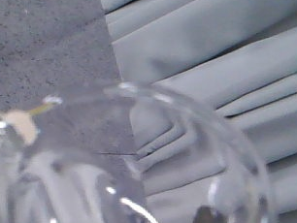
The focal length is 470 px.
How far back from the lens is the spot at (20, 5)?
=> 0.483 m.
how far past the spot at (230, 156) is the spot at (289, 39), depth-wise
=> 0.458 m.
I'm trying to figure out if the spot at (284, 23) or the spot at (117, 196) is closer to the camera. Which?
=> The spot at (117, 196).
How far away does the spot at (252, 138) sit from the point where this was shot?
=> 0.579 m.
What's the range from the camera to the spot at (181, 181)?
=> 0.116 m.
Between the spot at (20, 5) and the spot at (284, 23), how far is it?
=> 0.328 m.
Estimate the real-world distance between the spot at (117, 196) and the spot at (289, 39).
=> 0.524 m.
